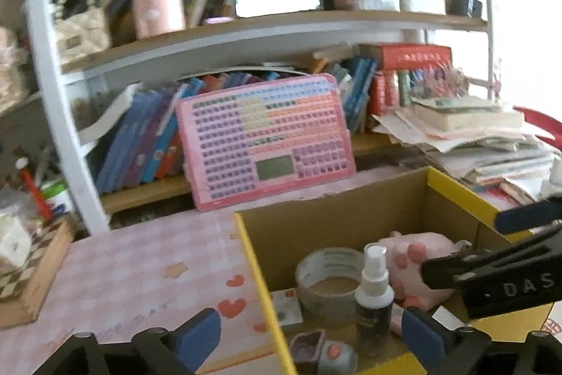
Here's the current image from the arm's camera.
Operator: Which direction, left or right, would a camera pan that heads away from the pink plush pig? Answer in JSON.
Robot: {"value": "left"}
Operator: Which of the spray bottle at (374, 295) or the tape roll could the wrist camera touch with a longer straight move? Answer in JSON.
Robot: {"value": "the tape roll"}
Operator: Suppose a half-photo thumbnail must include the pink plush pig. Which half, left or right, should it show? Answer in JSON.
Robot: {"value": "right"}
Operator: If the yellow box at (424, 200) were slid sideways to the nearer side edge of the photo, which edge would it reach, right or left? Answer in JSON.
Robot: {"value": "right"}
